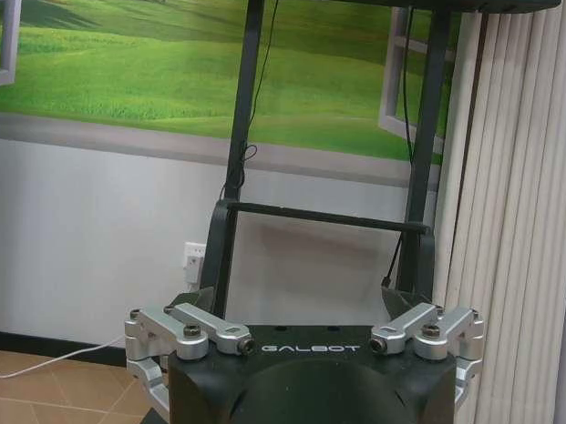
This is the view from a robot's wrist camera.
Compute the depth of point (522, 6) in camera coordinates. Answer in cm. 87.3 centimetres.
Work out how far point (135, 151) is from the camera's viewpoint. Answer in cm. 113.2 centimetres.
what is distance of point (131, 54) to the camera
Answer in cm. 112.1 centimetres.
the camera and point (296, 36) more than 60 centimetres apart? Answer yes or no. Yes.
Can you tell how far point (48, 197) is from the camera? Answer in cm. 114.0 centimetres.
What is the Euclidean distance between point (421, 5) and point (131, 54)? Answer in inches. 34.0 inches.
